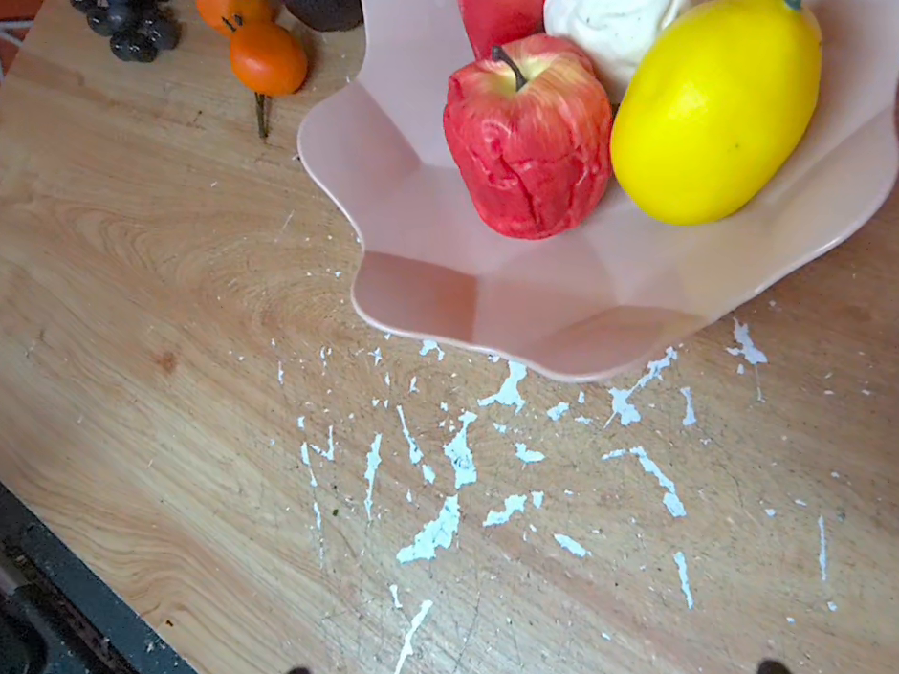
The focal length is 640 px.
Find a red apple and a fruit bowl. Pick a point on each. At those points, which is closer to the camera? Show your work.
Red apple: pixel (528, 119), depth ~ 24.1 cm
Fruit bowl: pixel (579, 302), depth ~ 26.5 cm
Comparison: 24.1 < 26.5
Answer: red apple
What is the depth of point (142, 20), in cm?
46.6
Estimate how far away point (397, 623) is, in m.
0.287
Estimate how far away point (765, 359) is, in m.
0.257
